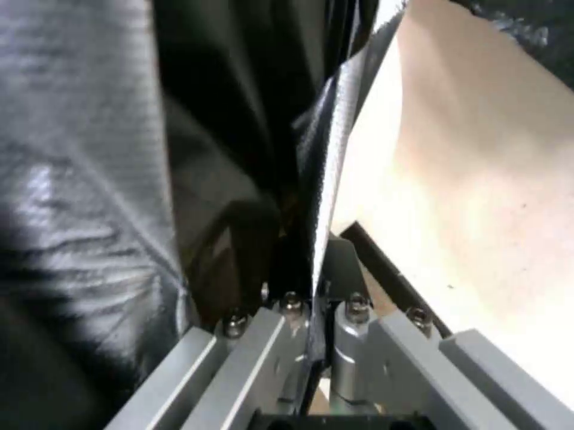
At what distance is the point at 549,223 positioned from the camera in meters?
0.361

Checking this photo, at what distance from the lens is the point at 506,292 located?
0.428m

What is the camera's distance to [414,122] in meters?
0.447

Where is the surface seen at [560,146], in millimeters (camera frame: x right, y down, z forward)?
(314, -60, 329)

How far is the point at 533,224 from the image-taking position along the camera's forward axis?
1.228 ft

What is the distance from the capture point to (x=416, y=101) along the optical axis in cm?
43.3

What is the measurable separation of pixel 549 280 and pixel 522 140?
150 millimetres

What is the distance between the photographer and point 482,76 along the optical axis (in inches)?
14.20

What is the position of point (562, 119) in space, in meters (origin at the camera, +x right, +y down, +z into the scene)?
(0.307, -0.081, 0.320)

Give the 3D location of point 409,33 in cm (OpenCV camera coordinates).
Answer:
(17.3, -19.0, 40.2)

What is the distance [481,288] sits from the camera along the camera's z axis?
451 millimetres

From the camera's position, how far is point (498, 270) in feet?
1.396

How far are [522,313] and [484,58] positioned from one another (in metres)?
0.280

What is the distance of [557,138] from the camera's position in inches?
12.92
